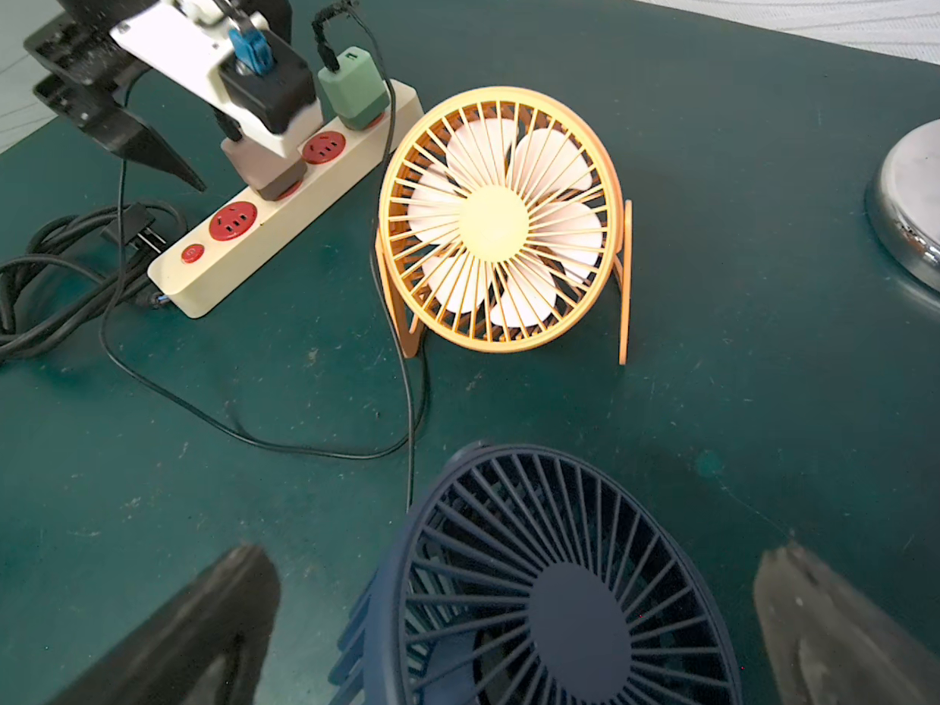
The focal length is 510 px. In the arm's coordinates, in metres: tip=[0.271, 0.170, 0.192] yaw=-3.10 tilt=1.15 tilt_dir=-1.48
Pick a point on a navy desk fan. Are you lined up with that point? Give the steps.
Navy desk fan: pixel (573, 615)
Going straight down, the gripper lands at: (535, 639)
Gap right in the image ≈ 0.012 m
Gap up in the image ≈ 0.007 m
Image right, in the arm's axes = (cos(yaw), sin(yaw)) = (cos(-3.10), sin(-3.10)) = (-0.999, -0.042)
Image up, in the arm's axes = (-sin(yaw), cos(yaw)) = (0.042, -0.999)
Move = gap right · image right + gap up · image up = 0.012 · (-0.999, -0.042) + 0.007 · (0.042, -0.999) = (-0.012, -0.007) m
Goal = tip + move = (0.271, 0.170) + (-0.012, -0.007) = (0.259, 0.163) m
Length of the move = √((-0.012)² + (-0.007)²) = 0.014 m
Lined up (within 0.02 m)? 0.014 < 0.02, so yes
